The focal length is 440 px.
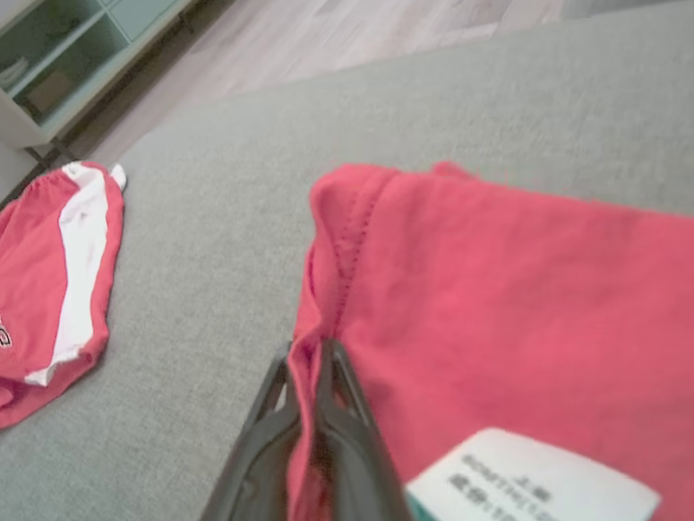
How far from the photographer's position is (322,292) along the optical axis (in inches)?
4.55

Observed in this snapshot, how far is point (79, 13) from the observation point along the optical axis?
1790 millimetres

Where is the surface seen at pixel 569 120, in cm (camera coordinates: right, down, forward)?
(9.4, -5.8, 20.4)

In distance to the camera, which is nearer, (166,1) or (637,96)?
(637,96)

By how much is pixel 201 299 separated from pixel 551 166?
171 mm

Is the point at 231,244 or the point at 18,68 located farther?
the point at 18,68

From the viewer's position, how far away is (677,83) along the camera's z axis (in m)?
0.195

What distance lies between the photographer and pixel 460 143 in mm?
223

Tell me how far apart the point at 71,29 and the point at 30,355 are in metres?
2.061

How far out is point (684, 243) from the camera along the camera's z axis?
0.110 metres

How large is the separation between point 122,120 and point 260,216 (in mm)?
1942

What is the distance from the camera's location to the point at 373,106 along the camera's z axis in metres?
0.291

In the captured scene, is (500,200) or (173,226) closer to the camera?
(500,200)

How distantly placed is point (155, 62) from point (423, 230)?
98.58 inches

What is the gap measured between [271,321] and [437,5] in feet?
4.309

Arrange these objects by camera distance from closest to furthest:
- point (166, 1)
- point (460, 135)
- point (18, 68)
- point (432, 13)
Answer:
point (460, 135)
point (432, 13)
point (18, 68)
point (166, 1)

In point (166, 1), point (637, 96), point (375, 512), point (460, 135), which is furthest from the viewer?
point (166, 1)

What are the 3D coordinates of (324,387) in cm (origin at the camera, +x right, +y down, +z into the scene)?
(-0.4, 2.5, 8.6)

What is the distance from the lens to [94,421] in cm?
20.4

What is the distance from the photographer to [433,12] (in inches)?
49.44

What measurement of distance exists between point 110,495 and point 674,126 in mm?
269

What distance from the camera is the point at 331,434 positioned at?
7.3 cm

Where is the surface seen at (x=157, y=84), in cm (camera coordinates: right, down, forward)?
(-83.9, -77.2, 197.7)
